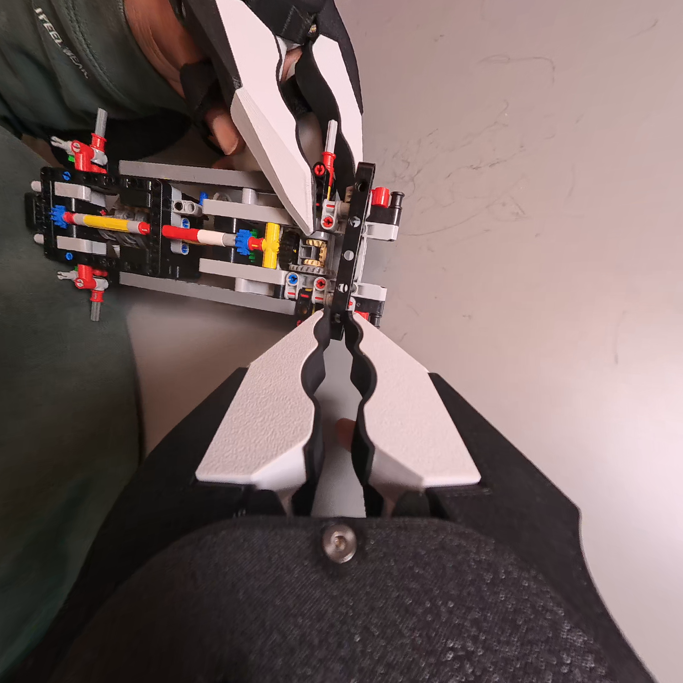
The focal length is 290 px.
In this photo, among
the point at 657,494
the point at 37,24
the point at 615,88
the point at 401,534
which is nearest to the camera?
the point at 401,534

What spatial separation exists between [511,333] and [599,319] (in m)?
0.039

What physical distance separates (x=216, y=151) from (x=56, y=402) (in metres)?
0.213

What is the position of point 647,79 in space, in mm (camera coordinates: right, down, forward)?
(168, -144, 157)

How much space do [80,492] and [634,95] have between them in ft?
1.266

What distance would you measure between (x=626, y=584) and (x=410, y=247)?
18.7cm

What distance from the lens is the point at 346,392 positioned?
0.564 ft

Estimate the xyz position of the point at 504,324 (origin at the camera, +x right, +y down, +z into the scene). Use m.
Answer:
(0.088, -0.009, 0.154)

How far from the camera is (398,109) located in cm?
20.2

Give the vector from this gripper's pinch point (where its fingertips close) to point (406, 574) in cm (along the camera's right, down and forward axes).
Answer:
(1.0, 5.2, -10.7)

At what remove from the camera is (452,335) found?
6.31 inches

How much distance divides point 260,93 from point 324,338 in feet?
0.371

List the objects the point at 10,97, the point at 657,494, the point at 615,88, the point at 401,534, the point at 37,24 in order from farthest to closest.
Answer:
the point at 10,97 > the point at 37,24 > the point at 615,88 > the point at 657,494 > the point at 401,534

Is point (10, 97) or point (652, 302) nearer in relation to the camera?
point (652, 302)

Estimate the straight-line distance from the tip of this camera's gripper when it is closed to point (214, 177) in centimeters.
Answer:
10.2

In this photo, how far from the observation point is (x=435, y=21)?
0.208 metres

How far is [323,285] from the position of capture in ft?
0.524

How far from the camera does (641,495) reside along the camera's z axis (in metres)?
0.124

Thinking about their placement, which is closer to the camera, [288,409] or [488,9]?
[288,409]

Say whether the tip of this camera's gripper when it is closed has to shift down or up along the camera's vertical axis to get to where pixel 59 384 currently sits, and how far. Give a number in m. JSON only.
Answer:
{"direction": "down", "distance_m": 0.041}

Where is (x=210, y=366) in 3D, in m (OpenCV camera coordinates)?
(-0.093, 0.018, 0.204)

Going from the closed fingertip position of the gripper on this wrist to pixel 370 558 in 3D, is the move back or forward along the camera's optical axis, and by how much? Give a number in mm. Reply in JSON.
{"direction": "back", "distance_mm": 105}

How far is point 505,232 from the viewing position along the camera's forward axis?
163 mm

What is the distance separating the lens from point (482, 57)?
190 mm

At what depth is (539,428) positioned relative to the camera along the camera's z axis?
0.458ft

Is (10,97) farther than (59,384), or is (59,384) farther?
(10,97)

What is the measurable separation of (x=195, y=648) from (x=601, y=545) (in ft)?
0.539
